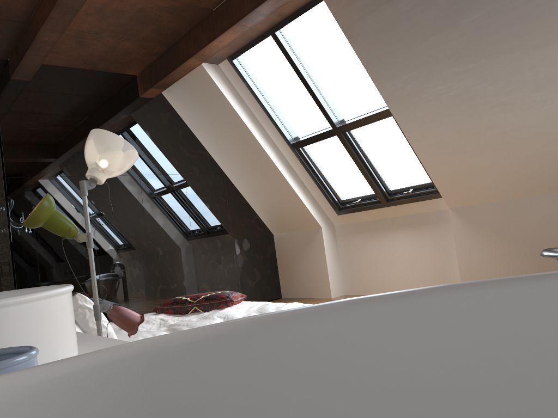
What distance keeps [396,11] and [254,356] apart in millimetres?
4401

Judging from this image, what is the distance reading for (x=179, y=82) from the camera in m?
6.35

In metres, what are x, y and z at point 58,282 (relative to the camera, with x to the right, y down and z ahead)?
(-2.53, 0.85, 5.54)

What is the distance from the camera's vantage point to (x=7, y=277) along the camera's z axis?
2060 mm

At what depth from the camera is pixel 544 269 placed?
456 cm

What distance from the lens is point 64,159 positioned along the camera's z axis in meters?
5.76

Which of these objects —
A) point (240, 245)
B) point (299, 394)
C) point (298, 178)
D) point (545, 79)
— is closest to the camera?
point (299, 394)

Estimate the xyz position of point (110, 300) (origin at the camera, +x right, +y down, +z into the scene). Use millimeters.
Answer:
(-2049, 1113, 5891)

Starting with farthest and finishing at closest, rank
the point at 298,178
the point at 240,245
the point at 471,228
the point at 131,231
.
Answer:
the point at 240,245 → the point at 298,178 → the point at 131,231 → the point at 471,228

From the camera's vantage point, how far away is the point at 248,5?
15.0ft

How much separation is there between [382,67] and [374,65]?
0.09 meters

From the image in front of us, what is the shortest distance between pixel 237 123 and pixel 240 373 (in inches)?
244

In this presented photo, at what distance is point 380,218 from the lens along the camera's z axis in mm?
6325

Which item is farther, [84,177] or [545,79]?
[84,177]

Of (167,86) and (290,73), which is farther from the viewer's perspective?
(167,86)

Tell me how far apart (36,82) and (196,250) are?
2.89 metres

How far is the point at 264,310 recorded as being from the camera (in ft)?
12.1

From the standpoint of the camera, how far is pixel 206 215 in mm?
6902

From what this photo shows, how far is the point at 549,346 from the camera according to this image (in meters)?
0.21

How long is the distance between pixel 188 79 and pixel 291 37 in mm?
1640

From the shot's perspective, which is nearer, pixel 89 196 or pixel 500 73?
pixel 500 73

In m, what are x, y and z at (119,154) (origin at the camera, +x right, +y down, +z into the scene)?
(-0.77, -0.26, 2.35)

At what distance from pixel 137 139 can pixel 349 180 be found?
285cm
